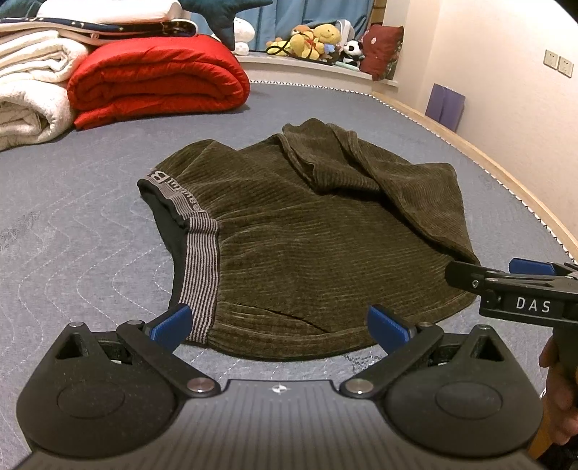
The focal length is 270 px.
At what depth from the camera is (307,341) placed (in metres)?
0.268

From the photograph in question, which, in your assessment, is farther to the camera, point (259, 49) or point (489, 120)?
point (259, 49)

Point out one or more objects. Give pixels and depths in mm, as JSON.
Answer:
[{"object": "grey quilted mattress", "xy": [72, 246], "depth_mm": 327}]

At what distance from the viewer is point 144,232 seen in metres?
0.372

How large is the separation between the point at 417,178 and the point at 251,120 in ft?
1.693

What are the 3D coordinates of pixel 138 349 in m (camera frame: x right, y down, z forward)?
(-0.046, 0.033, 0.076)

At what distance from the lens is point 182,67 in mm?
621

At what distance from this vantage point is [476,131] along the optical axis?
3.948 ft

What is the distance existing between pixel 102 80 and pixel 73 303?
677 millimetres

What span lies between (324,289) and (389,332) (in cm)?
19.4

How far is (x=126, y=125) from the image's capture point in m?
0.674

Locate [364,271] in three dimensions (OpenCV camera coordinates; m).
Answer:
(0.105, 0.030, 0.332)

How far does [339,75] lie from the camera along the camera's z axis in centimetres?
136.8

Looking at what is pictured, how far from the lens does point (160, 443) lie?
0.135 ft

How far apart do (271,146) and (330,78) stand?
112.3cm

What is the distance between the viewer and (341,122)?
880mm

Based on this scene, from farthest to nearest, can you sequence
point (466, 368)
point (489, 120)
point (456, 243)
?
point (489, 120)
point (456, 243)
point (466, 368)

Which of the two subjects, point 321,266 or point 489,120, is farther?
point 489,120
